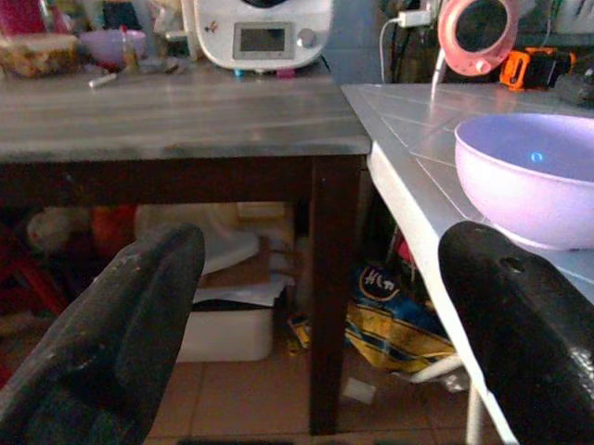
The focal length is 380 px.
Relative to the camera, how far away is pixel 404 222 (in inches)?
11.92

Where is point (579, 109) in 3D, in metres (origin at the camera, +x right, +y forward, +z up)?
(0.385, 0.512, 0.152)

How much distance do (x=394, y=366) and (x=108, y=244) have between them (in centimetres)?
75.7

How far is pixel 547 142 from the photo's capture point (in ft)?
0.888

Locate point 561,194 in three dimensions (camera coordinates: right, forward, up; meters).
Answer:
(0.127, 0.181, 0.013)

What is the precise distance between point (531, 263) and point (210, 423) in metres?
0.887

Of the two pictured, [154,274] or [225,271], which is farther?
[225,271]

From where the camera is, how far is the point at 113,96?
58.6 cm

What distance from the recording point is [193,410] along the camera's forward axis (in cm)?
83.4

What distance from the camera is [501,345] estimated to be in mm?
71

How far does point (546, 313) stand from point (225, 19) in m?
0.772

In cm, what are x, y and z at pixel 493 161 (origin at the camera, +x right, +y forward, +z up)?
(10.5, 20.1, 3.2)

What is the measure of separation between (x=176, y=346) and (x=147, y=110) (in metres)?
0.500

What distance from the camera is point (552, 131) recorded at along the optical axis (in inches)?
10.69

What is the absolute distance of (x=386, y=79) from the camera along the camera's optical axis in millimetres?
916

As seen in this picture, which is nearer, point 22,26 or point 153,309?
point 153,309

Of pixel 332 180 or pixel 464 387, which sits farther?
pixel 464 387

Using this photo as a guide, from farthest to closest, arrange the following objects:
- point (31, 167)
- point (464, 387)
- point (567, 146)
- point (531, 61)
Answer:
point (464, 387) > point (531, 61) > point (31, 167) > point (567, 146)

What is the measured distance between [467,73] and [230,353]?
30.68 inches

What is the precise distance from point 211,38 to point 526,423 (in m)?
0.763

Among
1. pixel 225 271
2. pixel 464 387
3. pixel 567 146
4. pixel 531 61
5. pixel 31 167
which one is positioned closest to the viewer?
pixel 567 146

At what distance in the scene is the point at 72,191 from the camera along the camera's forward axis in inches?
17.13

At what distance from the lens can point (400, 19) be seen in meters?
0.709
